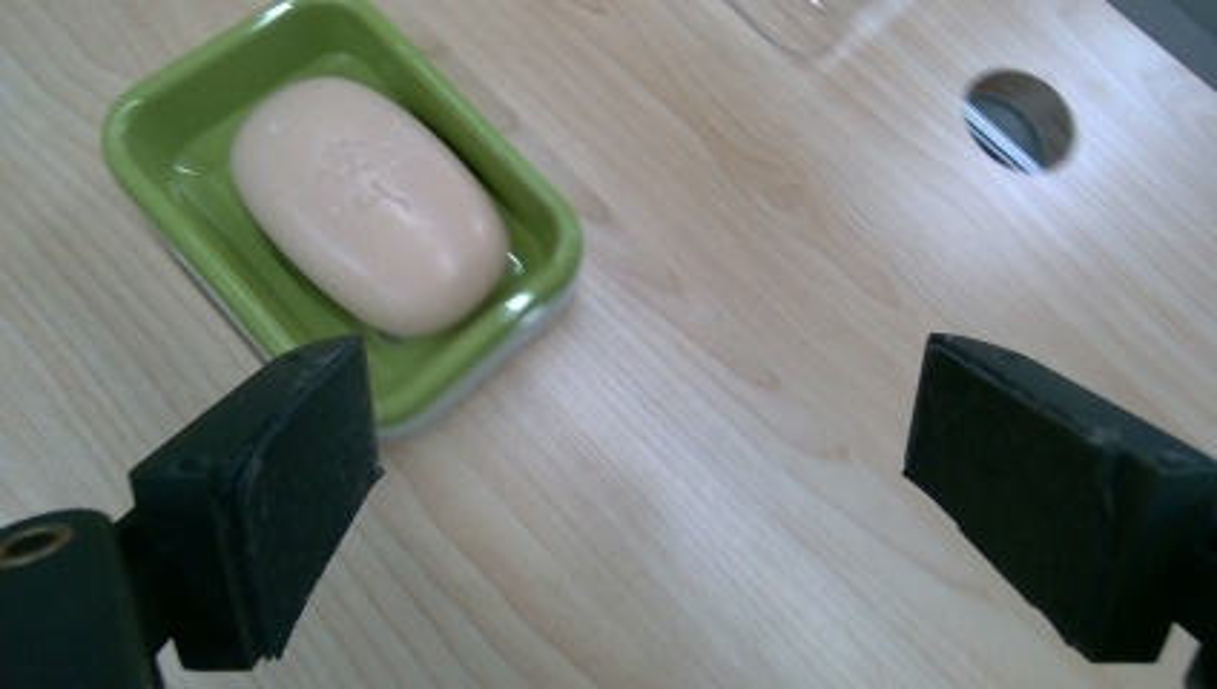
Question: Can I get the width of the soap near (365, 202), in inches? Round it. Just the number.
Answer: 2

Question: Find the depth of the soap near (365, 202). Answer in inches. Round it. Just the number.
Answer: 7

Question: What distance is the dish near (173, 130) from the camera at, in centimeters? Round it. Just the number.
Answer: 19

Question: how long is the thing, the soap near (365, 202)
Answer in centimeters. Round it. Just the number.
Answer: 9

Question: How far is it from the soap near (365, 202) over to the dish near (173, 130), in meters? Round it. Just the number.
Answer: 0.07

